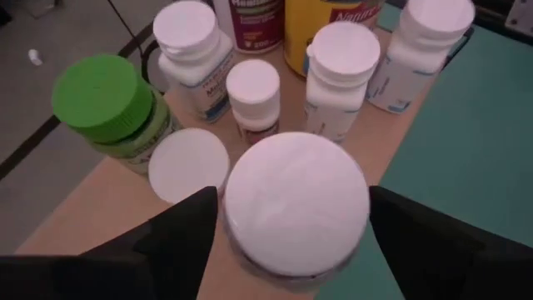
Could you estimate how far the green-capped bottle @ (105, 95) is from the camera in centimetres? Roughly is fine. Format: JSON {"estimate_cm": 12}
What's the spacing between the jaw tips and the white-capped bottle @ (296, 204) in centimetres? Roughly is fine. Format: JSON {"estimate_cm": 2}
From the wrist camera, does the green-capped bottle @ (105, 95) show up left or right of the gripper? Format: JSON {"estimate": "left"}
